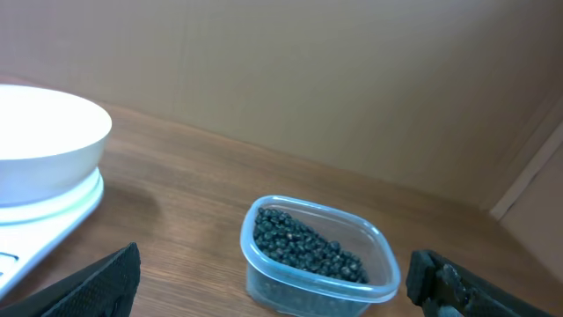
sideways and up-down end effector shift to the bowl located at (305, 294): 2.4 cm right / 14.8 cm down
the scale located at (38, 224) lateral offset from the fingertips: 23.0 cm left
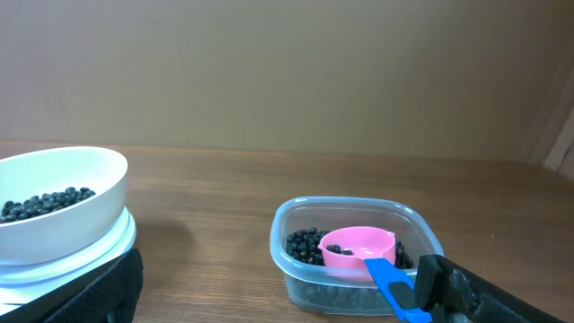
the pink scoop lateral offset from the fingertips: 9.2 cm right
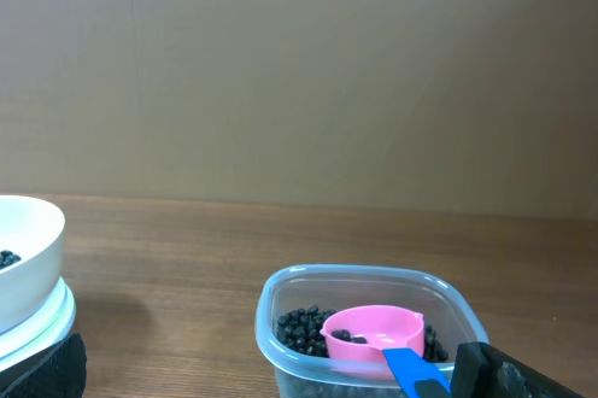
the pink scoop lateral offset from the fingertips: 9.3 cm right
